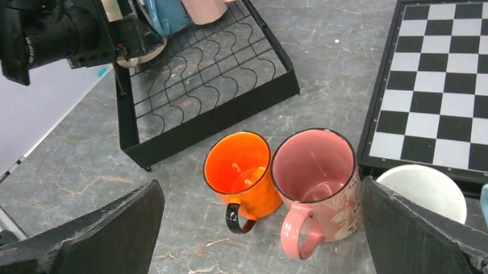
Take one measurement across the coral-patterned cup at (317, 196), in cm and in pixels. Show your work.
Physical size: about 12.8 cm
Endpoints: (308, 129), (324, 240)
Apparent size = sqrt((324 - 308)^2 + (240 - 129)^2) = 112 px
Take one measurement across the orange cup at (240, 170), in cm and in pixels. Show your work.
Physical size: about 11.4 cm
Endpoints: (224, 137), (263, 217)
Apparent size = sqrt((263 - 224)^2 + (217 - 137)^2) = 89 px
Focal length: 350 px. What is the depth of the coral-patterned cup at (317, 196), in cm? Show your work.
Distance = focal length * physical size / apparent size = 350 * 12.8 / 112 = 40.0 cm
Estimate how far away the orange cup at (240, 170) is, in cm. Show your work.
Distance = focal length * physical size / apparent size = 350 * 11.4 / 89 = 44.8 cm
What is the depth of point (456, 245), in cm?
7.9
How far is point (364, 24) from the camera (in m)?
0.609
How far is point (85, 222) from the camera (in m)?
0.097
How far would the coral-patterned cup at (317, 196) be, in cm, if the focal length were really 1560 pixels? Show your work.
Distance = focal length * physical size / apparent size = 1560 * 12.8 / 112 = 178.3 cm
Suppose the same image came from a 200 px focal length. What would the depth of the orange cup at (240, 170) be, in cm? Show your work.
Distance = focal length * physical size / apparent size = 200 * 11.4 / 89 = 25.6 cm
